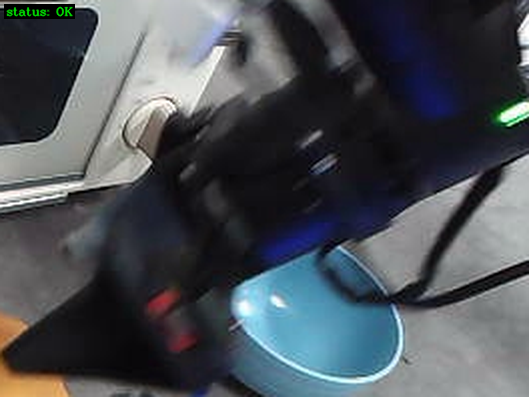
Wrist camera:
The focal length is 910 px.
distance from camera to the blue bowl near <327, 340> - 55.0 centimeters.
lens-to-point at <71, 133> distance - 50.4 centimeters.
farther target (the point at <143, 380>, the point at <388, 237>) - The point at <388, 237>.
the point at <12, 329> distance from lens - 41.0 centimeters.
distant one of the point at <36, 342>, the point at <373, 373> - The point at <373, 373>.
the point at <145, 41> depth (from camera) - 47.9 centimeters.
